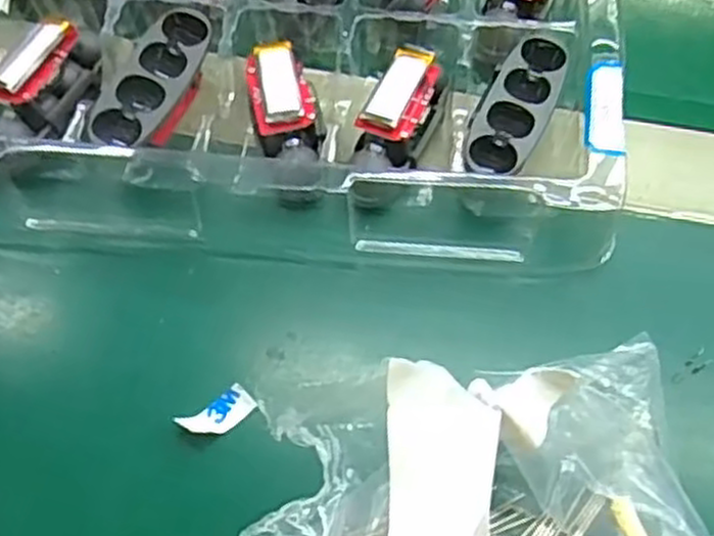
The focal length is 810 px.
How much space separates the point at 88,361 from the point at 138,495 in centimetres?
5.6

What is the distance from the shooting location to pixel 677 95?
319 mm

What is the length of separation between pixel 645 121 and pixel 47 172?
0.229 m

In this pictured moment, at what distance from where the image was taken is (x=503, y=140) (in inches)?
10.97

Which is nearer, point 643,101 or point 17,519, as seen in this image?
point 17,519

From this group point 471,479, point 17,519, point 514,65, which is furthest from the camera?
point 514,65

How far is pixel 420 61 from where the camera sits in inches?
11.43

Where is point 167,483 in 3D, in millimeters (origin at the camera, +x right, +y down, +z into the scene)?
(-60, 68, 259)

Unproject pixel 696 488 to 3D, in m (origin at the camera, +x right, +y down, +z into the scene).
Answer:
(0.109, 0.071, 0.253)

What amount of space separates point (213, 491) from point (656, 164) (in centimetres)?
19.9

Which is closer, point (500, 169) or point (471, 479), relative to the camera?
point (471, 479)

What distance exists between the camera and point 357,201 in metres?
0.290

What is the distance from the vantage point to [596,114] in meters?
0.268

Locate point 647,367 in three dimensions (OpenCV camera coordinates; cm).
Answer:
(9.8, 3.4, 26.6)

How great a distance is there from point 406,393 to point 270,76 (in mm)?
133

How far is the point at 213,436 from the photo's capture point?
0.867 ft

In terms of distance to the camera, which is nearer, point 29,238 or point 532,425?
point 532,425

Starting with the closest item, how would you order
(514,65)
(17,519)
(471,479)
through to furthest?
(471,479), (17,519), (514,65)

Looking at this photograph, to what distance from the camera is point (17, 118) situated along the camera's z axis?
296mm

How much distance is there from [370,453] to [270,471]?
54 mm

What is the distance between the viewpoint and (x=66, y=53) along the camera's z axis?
0.303 meters

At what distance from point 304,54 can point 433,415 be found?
171 millimetres

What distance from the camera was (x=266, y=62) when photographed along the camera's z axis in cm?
29.1
